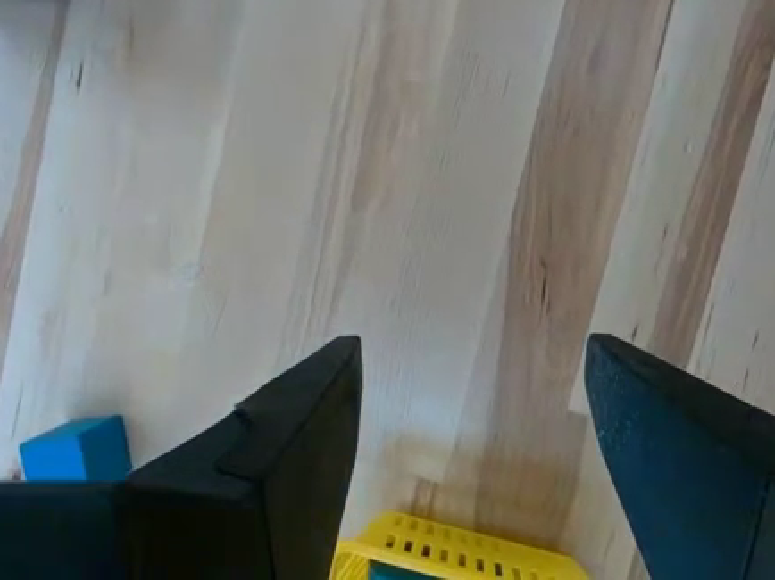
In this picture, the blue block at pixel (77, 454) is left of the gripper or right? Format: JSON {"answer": "left"}
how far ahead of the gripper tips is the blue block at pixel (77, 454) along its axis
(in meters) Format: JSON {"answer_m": 0.110}
